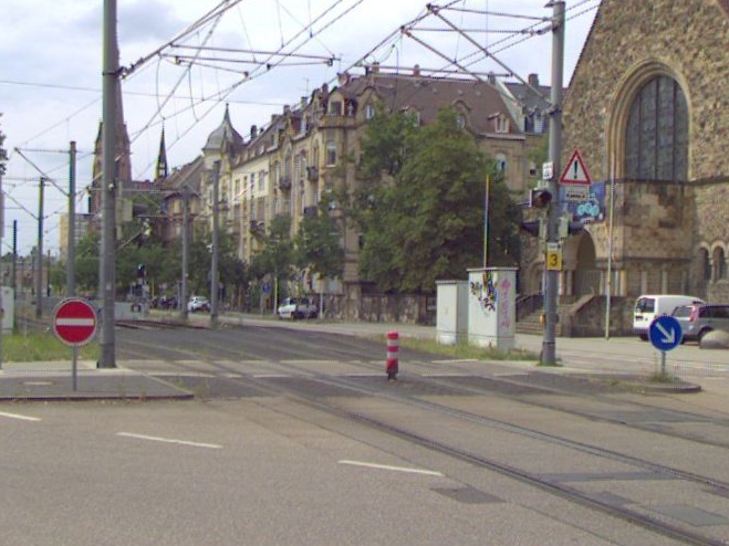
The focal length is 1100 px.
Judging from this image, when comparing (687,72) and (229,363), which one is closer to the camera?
(229,363)

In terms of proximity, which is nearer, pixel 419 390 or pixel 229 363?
pixel 419 390

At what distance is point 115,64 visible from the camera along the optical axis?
20.0 metres

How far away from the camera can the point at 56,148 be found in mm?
45009

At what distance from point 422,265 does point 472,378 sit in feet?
143

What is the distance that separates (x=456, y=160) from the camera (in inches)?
2460

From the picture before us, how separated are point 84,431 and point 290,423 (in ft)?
7.41

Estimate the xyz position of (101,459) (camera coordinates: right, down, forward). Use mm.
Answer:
(-2349, 1596, 9588)

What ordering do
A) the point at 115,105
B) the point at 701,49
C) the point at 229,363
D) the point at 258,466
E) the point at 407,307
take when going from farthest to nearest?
the point at 407,307 → the point at 701,49 → the point at 229,363 → the point at 115,105 → the point at 258,466

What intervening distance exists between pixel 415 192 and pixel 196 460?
56.0m

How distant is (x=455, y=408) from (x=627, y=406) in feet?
8.20

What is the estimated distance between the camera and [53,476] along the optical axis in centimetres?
860

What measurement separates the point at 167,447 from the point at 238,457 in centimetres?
93

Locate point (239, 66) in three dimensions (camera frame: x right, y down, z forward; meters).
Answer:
(-2.48, -3.88, 21.44)

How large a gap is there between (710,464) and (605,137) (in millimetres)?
49488

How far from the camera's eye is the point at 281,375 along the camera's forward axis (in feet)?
62.2

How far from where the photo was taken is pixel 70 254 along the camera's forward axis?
45.1 meters

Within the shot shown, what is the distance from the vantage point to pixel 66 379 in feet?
55.5

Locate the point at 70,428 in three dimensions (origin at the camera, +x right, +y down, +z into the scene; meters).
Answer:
(-3.14, 1.60, 11.44)

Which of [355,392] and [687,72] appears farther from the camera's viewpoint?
[687,72]

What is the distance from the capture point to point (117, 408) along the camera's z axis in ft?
44.2

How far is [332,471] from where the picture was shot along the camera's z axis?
890 centimetres

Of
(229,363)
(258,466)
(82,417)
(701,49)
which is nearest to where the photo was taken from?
(258,466)
